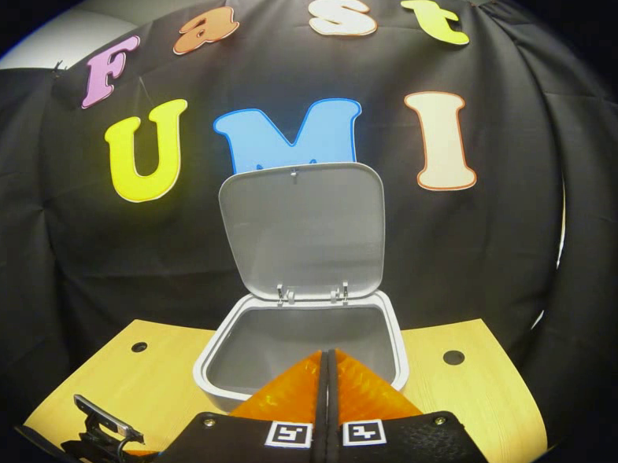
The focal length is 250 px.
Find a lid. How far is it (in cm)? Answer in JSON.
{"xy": [301, 211], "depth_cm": 28.1}
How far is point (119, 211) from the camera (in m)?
0.527
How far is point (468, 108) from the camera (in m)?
0.470
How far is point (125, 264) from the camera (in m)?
0.587
